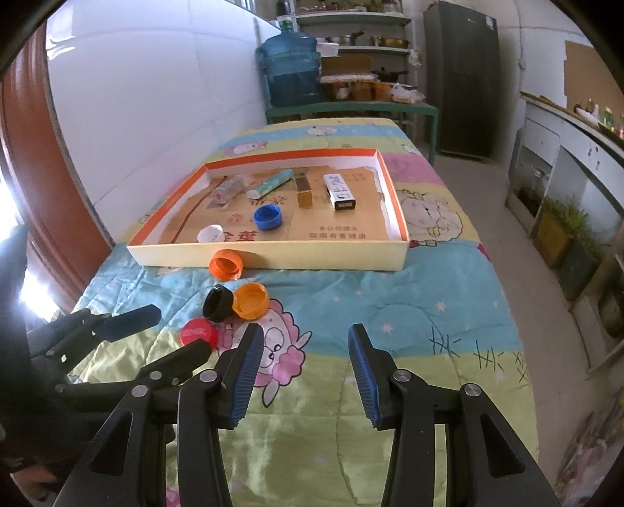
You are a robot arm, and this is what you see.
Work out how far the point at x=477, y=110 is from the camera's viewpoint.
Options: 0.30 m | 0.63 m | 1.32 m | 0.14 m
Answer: 1.32 m
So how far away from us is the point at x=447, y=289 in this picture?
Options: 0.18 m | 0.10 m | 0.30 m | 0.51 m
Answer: 0.18 m
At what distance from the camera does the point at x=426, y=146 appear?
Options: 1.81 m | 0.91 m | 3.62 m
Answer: 1.81 m
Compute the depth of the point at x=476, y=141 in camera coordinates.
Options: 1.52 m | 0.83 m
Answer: 1.52 m
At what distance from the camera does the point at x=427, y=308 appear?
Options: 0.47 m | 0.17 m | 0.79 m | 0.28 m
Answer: 0.17 m
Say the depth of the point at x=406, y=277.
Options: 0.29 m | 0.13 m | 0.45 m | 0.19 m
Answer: 0.19 m
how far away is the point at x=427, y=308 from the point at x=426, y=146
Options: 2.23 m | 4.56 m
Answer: 2.23 m
